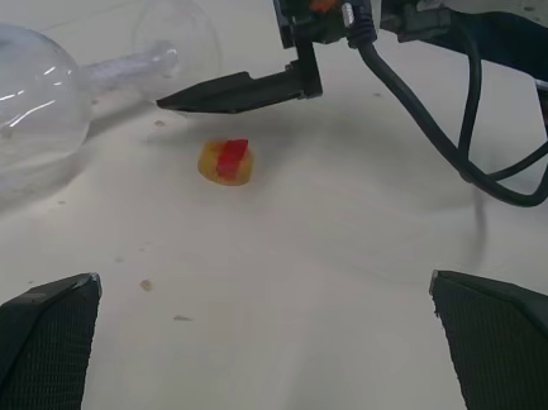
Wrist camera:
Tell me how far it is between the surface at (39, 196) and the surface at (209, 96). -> About 10.3 cm.
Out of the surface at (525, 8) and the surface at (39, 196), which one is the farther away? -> The surface at (525, 8).
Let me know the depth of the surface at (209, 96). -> About 27.4 cm.
